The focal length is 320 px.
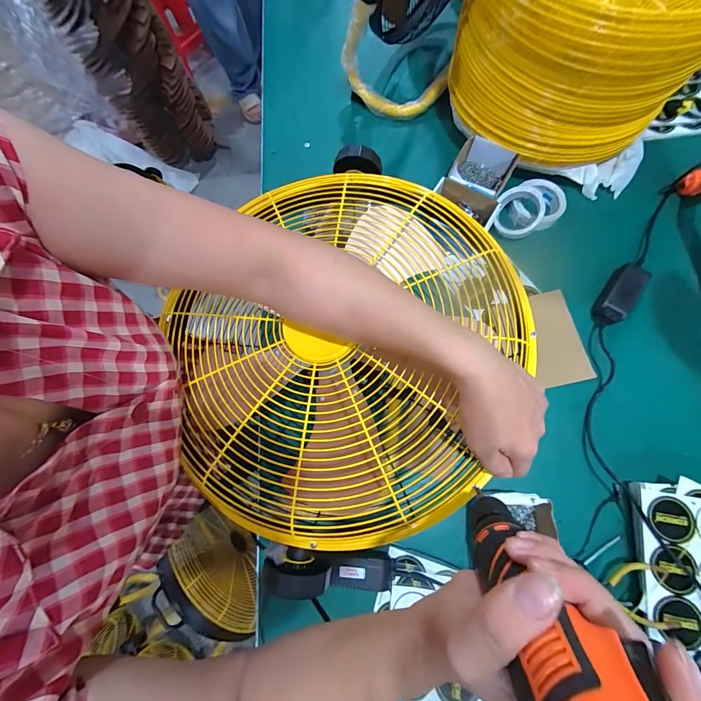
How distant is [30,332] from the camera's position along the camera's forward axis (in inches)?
7.37

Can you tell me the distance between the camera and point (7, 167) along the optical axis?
171 mm

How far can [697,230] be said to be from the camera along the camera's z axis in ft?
2.175

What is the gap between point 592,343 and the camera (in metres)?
0.629

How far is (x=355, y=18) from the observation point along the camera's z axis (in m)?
0.650

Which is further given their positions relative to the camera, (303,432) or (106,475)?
(303,432)

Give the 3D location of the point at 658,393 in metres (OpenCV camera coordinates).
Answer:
(0.563, 0.078, 0.594)

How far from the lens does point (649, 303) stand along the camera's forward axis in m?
0.619

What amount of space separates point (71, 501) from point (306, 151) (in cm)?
82.2

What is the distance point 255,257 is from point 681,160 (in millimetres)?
979

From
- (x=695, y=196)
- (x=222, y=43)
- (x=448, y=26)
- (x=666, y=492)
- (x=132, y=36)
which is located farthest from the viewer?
(x=222, y=43)

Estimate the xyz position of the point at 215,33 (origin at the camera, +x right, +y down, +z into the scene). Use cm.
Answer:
(-59.4, -139.0, 142.6)

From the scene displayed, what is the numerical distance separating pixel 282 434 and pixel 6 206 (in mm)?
286

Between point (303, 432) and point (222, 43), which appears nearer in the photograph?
point (303, 432)

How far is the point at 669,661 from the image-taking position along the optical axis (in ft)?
0.392

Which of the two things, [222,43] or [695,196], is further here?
[222,43]

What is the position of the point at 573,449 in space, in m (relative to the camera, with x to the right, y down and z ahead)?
(0.410, 0.181, 0.597)

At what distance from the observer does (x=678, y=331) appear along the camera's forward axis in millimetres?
611

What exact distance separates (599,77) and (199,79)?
6.815 ft

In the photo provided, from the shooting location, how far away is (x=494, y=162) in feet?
2.346

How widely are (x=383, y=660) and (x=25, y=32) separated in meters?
2.210

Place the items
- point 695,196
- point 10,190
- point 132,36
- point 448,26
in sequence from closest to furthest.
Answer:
point 10,190, point 695,196, point 448,26, point 132,36

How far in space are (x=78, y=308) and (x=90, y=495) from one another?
13.0 cm
